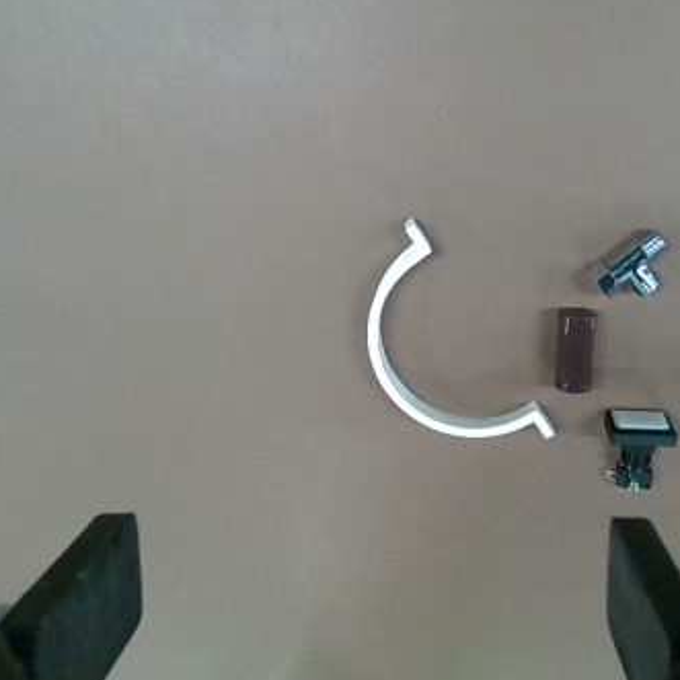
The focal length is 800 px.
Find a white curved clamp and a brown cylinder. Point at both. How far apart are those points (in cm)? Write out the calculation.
White curved clamp: at (529, 416), depth ~ 61.4 cm
Brown cylinder: at (574, 335), depth ~ 59.9 cm
Difference across the image ~ 7.1 cm
Depth difference = 61.4 - 59.9 = 1.5 cm
Straight-line distance = sqrt(difference across the image**2 + depth difference**2) = sqrt(7.1**2 + 1.5**2) = 7.3 cm
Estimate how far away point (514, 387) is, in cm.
63.3
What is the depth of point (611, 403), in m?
0.631
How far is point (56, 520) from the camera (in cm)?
67.5
